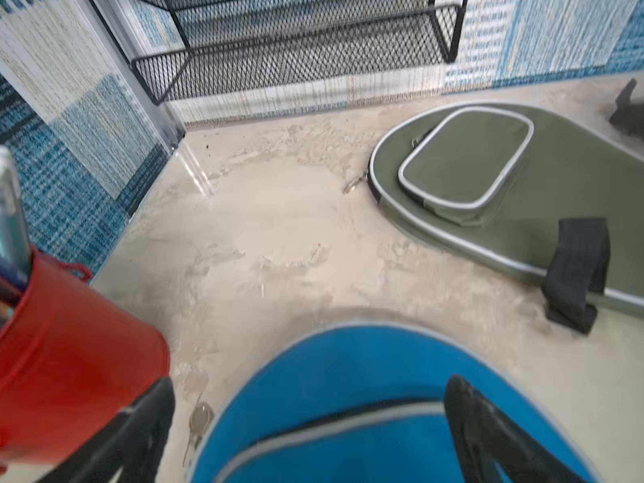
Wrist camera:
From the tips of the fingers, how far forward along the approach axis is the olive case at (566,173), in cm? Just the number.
16.0
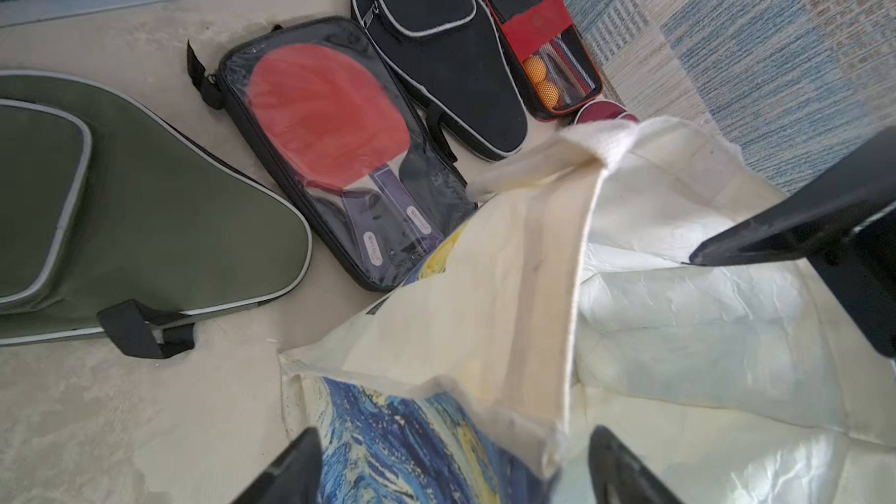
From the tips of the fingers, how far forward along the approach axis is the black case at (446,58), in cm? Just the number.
42.2
